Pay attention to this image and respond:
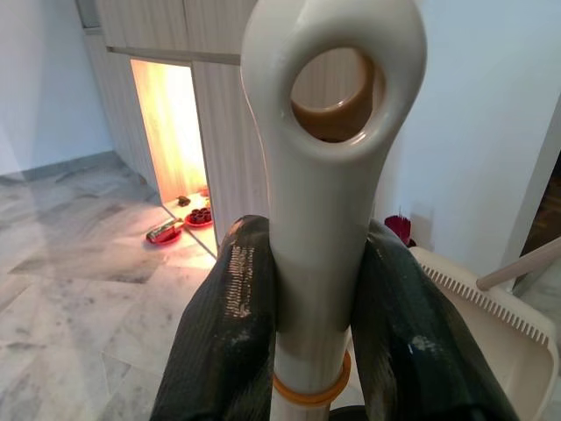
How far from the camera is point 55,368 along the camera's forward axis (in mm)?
954

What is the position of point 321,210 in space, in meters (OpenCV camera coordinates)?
(0.007, 0.000, 0.065)

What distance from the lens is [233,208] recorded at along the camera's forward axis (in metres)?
1.090

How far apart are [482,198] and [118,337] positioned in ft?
3.489

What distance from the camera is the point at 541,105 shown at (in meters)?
0.754

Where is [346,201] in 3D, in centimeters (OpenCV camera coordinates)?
(1.1, -0.2, 6.4)

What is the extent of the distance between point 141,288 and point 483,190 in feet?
3.552

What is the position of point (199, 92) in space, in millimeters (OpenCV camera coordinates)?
(-242, -333, 1014)

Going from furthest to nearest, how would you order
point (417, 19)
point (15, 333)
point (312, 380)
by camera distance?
1. point (15, 333)
2. point (312, 380)
3. point (417, 19)

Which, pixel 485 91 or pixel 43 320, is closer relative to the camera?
pixel 485 91

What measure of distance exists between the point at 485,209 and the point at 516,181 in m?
0.100

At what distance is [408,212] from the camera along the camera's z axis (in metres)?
1.083

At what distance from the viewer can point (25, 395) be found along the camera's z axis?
895mm

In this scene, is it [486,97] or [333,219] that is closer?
[333,219]

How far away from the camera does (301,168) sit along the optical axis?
6.2 centimetres

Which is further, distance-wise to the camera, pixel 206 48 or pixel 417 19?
pixel 206 48

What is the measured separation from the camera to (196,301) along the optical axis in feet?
0.222

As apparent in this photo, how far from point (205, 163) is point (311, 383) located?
43.14 inches

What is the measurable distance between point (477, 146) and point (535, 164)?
126mm

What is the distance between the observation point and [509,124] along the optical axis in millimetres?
801

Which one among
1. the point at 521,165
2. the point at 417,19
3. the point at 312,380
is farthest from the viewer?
the point at 521,165

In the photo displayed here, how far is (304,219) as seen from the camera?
67mm

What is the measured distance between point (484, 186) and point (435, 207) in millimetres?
151
